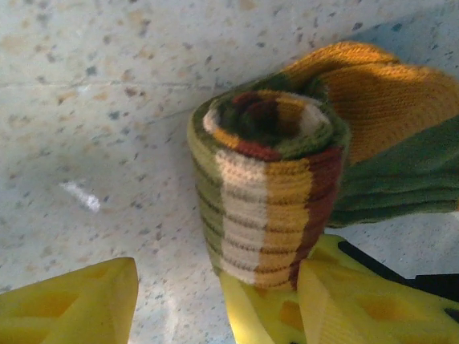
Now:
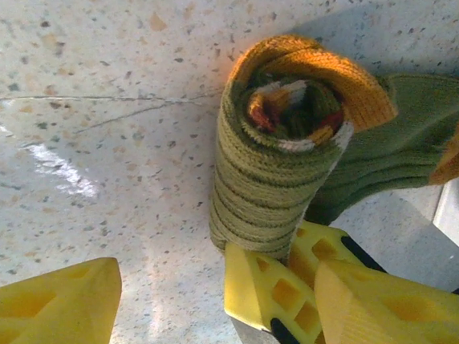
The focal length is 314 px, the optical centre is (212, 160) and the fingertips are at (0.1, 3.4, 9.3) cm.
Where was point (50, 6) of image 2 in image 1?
out of view
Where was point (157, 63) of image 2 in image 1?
[239, 47]
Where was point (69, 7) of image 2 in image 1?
out of view
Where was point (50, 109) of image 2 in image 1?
[124, 97]
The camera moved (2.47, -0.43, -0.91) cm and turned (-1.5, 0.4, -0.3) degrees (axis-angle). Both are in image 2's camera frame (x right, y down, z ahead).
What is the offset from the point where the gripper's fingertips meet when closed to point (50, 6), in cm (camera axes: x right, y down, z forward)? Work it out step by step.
Match in image 1: out of view, so can't triangulate
Depth: about 7.8 cm
Right of the camera = (x - centre x) * depth / focal length = (50 - 212) * 7.8 / 314 = -4.0 cm
Down from the camera = (y - centre y) * depth / focal length = (6 - 160) * 7.8 / 314 = -3.8 cm
Offset = (right, down, depth) - fingertips = (-4.0, -3.8, 7.8) - (0.1, 3.4, 9.3) = (-4.1, -7.2, -1.5) cm
Between the fingers? no
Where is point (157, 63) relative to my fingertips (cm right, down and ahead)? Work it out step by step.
Match in image 1: (239, 47)
Lens distortion: small
With the camera's turn undone = (239, 47) rotated by (1.5, -0.4, 0.3) degrees = (238, 38)
Shift in x = 238 - 157 = 81 px
Pixels from centre = 238 - 212 = 26 px
Depth = (focal length * move right - pixels from centre * move ahead) / shift = (314 * 2.47 - 26 * (-0.91)) / 81 = (775.58 - (-23.66)) / 81 = 799.24 / 81 = 9.9 cm
Right of the camera = (x - centre x) * depth / focal length = (157 - 212) * 9.9 / 314 = -1.7 cm
Down from the camera = (y - centre y) * depth / focal length = (63 - 160) * 9.9 / 314 = -3.1 cm
Offset = (right, down, depth) - fingertips = (-1.7, -3.1, 9.9) - (0.1, 3.4, 9.3) = (-1.8, -6.5, 0.6) cm
Between the fingers? no
